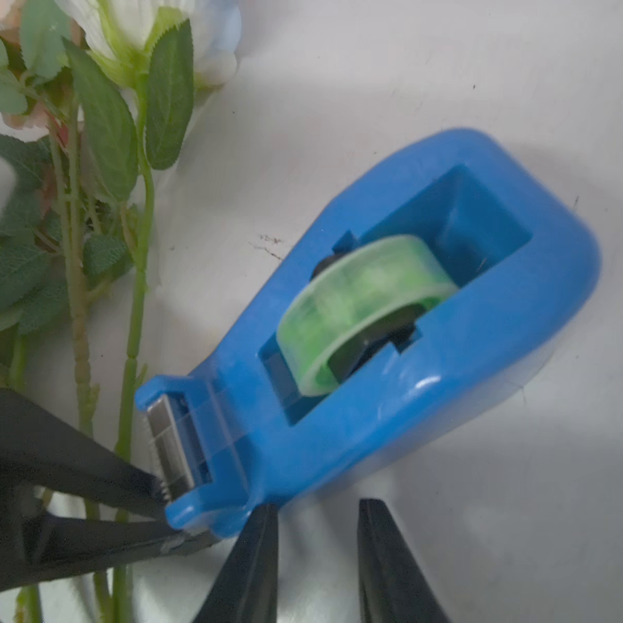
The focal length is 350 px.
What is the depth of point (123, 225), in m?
0.168
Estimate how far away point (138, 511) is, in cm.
10.8
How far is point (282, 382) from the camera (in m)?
0.098
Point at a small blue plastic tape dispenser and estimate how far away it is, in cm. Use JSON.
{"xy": [335, 377], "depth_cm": 8.7}
